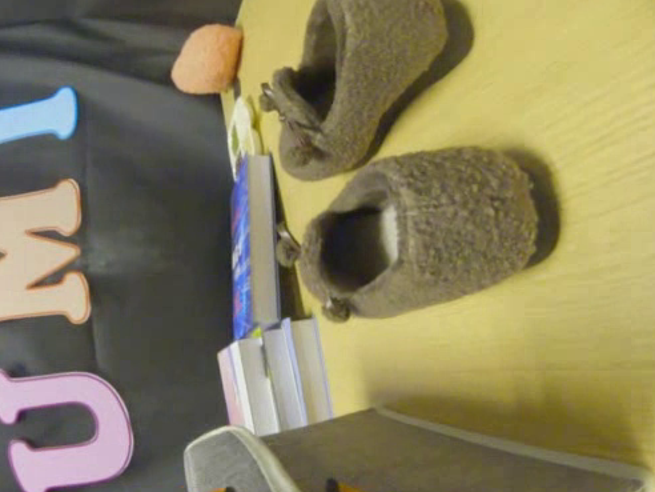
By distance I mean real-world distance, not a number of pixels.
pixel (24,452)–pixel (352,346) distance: 78.5 cm
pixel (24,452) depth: 65.4 cm
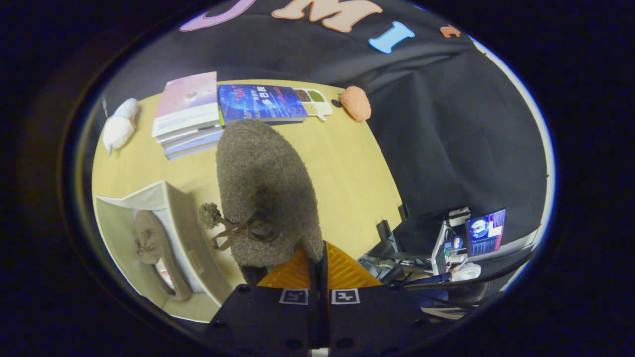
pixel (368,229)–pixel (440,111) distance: 92.9 cm
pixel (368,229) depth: 50.2 cm
